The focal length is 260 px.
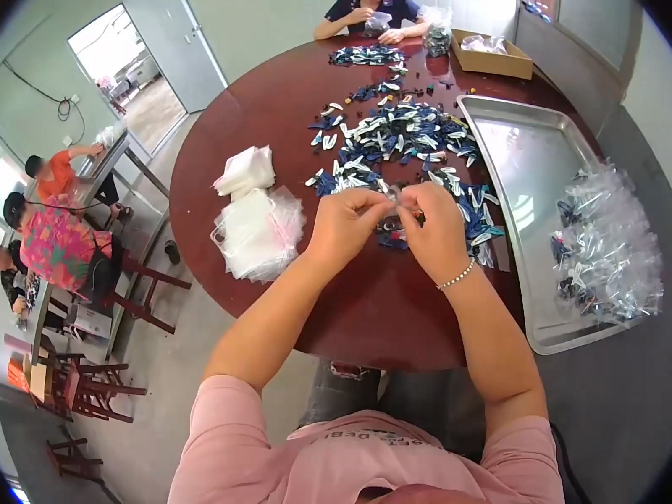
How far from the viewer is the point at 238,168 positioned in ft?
1.684

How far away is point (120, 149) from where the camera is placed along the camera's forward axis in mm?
1113

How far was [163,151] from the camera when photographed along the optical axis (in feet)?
8.407

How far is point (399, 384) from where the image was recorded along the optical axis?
59.5 cm

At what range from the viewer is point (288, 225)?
453mm

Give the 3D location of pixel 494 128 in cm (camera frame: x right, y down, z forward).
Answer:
(38.8, -30.0, 49.2)

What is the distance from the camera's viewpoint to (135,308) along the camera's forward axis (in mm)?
1373

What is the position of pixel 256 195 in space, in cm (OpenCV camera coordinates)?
(-15.4, -10.9, 47.7)

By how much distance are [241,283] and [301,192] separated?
20.6 centimetres

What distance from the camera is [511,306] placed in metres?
0.290

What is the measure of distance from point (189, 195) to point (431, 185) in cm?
51.9

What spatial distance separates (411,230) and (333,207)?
9.7 centimetres

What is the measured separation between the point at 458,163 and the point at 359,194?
303 mm

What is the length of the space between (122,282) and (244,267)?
5.389 ft

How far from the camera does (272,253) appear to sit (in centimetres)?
43.0

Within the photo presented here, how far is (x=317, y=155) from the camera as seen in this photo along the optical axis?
1.752 ft

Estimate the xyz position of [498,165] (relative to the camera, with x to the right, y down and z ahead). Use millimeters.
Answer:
(353, -188, 457)

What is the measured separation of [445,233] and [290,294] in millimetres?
189
